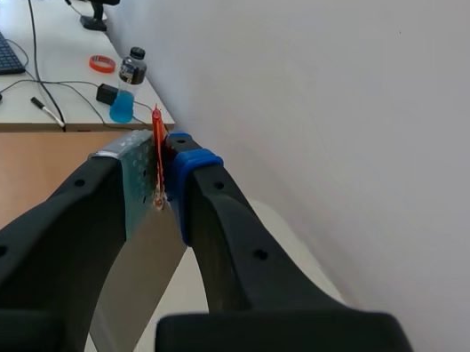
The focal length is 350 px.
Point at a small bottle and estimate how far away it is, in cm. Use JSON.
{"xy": [133, 67], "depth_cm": 91.0}
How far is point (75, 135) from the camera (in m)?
0.912
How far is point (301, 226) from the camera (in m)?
0.728
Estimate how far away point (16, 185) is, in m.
0.726
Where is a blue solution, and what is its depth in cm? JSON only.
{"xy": [122, 108], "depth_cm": 100.3}
